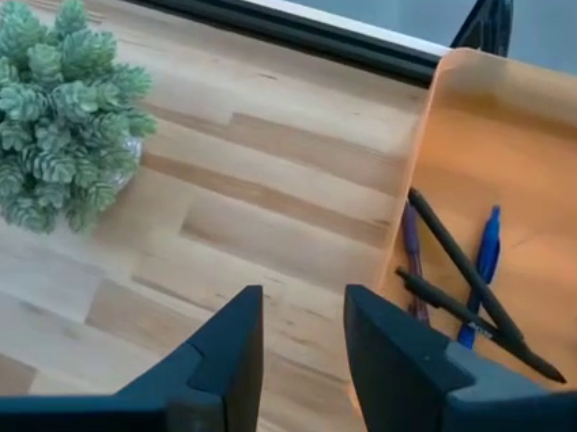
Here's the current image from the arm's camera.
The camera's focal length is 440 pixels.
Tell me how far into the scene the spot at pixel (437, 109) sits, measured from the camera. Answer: 37.2 cm, roughly.
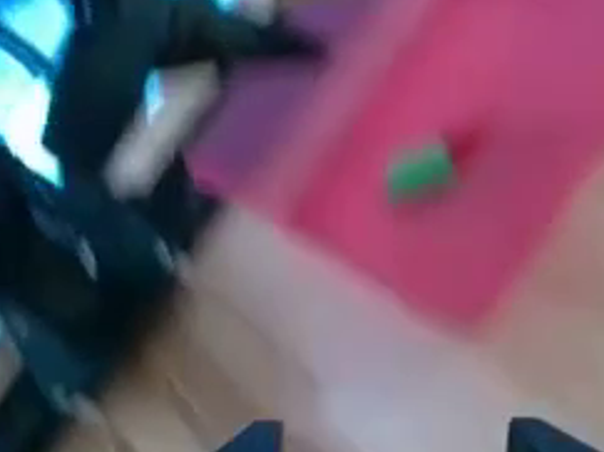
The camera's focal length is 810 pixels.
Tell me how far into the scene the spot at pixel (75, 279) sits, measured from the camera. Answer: 48.6 cm, roughly.
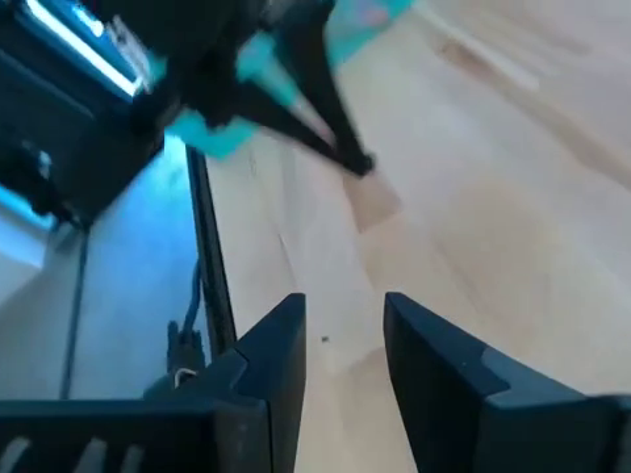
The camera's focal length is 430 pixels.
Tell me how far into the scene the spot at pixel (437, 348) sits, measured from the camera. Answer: 7.4 cm, roughly.
